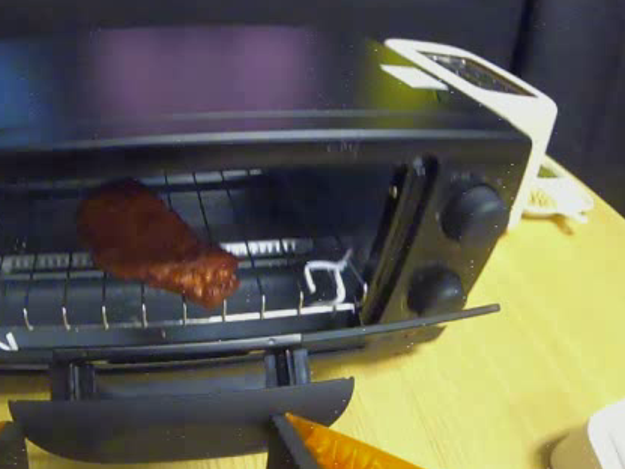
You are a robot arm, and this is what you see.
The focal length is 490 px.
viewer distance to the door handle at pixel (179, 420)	14.0 cm.
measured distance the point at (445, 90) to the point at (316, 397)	22.0 cm.
